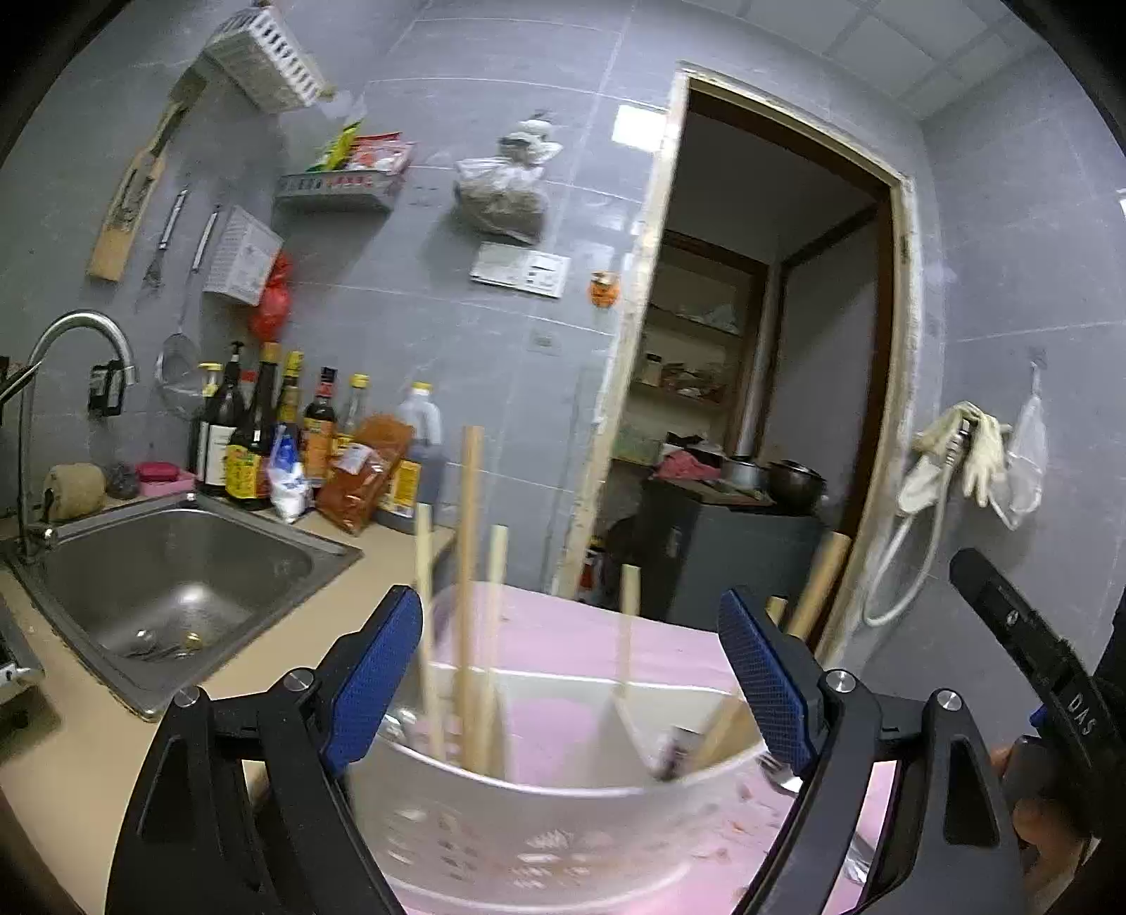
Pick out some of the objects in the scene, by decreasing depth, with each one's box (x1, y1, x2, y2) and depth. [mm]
- brown spice bag: [316, 414, 414, 535]; 632 mm
- white plastic basket: [203, 205, 282, 305]; 519 mm

